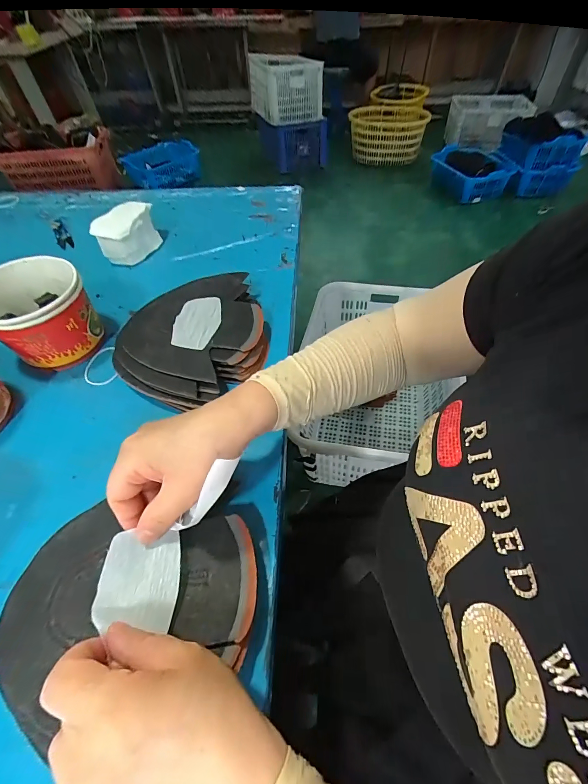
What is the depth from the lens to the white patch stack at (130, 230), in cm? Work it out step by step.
Opposite edges: (96, 240), (151, 206)
Physical size across the line of sight ~ 10.5 cm
Size in the image = sqrt((151 - 96)**2 + (240 - 206)**2) = 65 px
Focal length ~ 340 px
Depth = focal length * physical size / size in the image = 340 * 10.5 / 65 = 54.9 cm
